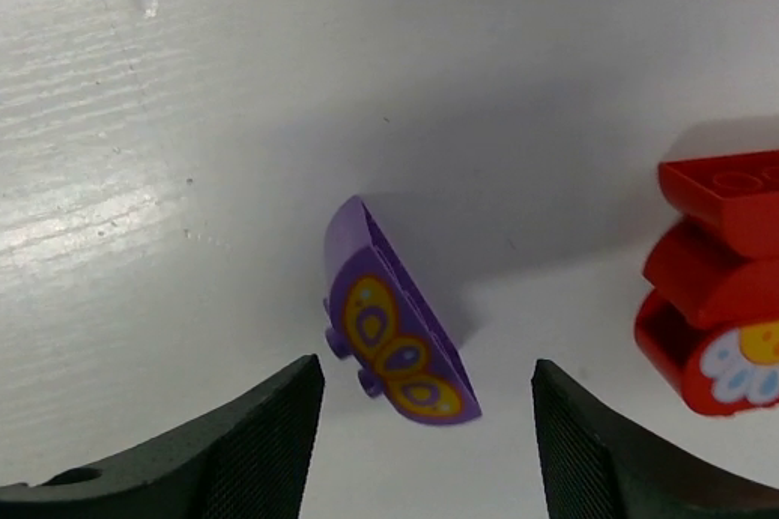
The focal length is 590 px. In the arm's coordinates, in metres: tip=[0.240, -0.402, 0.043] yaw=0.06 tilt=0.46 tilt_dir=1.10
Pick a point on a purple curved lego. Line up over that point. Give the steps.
Purple curved lego: at (424, 382)
Going straight down, the gripper lands at: (423, 364)
Offset right in the picture ≈ 0.001 m
Offset up in the picture ≈ -0.006 m
Picture right, in the arm's axes = (cos(yaw), sin(yaw)) = (cos(0.06), sin(0.06)) = (0.998, 0.060)
Picture up, in the arm's axes = (-sin(yaw), cos(yaw)) = (-0.060, 0.998)
Move = offset right × picture right + offset up × picture up = 0.001 × (0.998, 0.060) + (-0.006) × (-0.060, 0.998) = (0.001, -0.006) m
Target = tip + move = (0.240, -0.402) + (0.001, -0.006) = (0.241, -0.408) m
Distance to move = √(0.001² + (-0.006)²) = 0.006 m
Lined up to begin with (within 0.02 m)? 0.006 < 0.02, so yes
